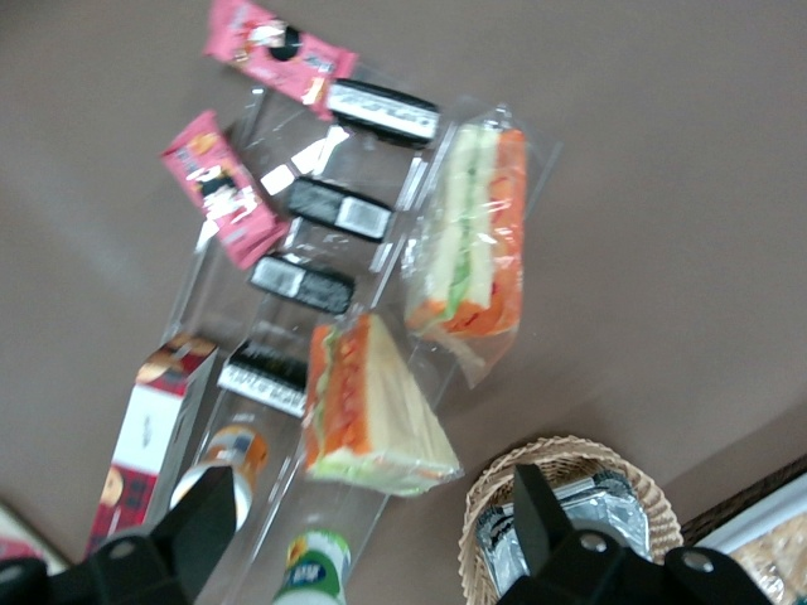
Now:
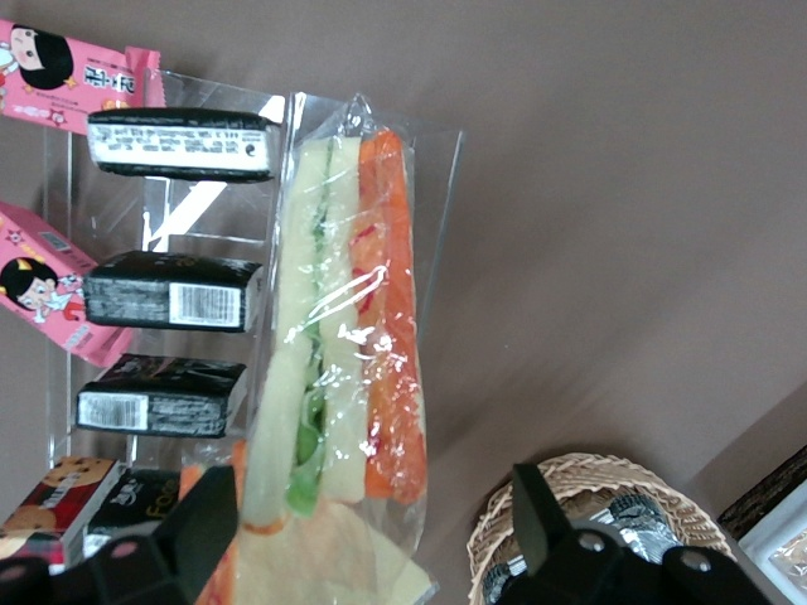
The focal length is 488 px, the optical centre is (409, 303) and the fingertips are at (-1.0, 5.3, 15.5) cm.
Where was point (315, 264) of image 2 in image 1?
[470, 188]
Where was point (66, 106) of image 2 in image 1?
[287, 74]
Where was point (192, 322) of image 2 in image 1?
[350, 227]
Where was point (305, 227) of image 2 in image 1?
[463, 168]
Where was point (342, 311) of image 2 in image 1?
[484, 215]
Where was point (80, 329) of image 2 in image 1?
[236, 232]
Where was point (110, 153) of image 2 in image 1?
[338, 104]
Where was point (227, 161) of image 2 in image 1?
[407, 127]
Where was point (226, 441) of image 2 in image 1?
[349, 315]
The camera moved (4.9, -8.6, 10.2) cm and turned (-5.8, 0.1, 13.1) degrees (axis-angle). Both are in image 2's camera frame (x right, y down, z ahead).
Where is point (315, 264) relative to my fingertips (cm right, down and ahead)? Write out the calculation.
Same point in image 1: (470, 188)
Lens distortion: small
With the camera's turn undone = (470, 188) rotated by (5.8, -0.1, -13.1) degrees = (437, 124)
Parallax in y = 124 - 264 = -140 px
Pixels from centre = 124 - 303 = -179 px
Depth = (focal length * move down - pixels from centre * move ahead) / parallax = (488 * (-8.6) - (-179) * 10.2) / (-140) = (-4196.8 - (-1825.8)) / (-140) = -2371 / (-140) = 16.9 cm
Right of the camera = (x - centre x) * depth / focal length = (315 - 409) * 16.9 / 488 = -3.3 cm
Down from the camera = (y - centre y) * depth / focal length = (264 - 303) * 16.9 / 488 = -1.4 cm
From the fingertips = (right, down, depth) - fingertips = (-3.3, -1.4, 16.9) - (-1.0, 5.3, 15.5) = (-2.3, -6.7, 1.4) cm
Would the fingertips close on that exact spot? no
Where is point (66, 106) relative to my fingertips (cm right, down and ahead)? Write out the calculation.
Same point in image 1: (287, 74)
Lens distortion: small
With the camera's turn undone = (287, 74) rotated by (5.8, -0.1, -13.1) degrees = (223, 47)
Parallax in x = 223 - 66 = 157 px
Pixels from centre = 223 - 409 = -186 px
Depth = (focal length * move right - pixels from centre * move ahead) / parallax = (488 * 4.9 - (-186) * 10.2) / 157 = (2391.2 - (-1897.2)) / 157 = 4288.4 / 157 = 27.3 cm
Right of the camera ≈ -19.5 cm
Down from the camera ≈ -11.2 cm
From the fingertips = (right, down, depth) - fingertips = (-19.5, -11.2, 27.3) - (-1.0, 5.3, 15.5) = (-18.5, -16.5, 11.8) cm
Would the fingertips close on that exact spot? no
